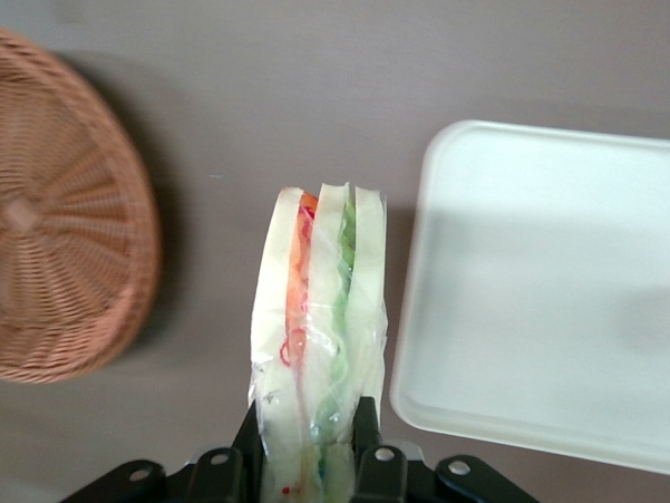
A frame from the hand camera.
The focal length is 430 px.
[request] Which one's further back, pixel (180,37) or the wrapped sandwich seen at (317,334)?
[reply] pixel (180,37)
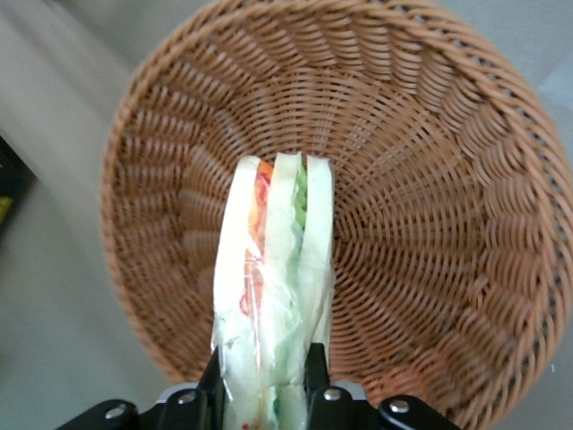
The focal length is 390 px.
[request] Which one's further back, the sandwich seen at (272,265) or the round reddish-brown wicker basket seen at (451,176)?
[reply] round reddish-brown wicker basket
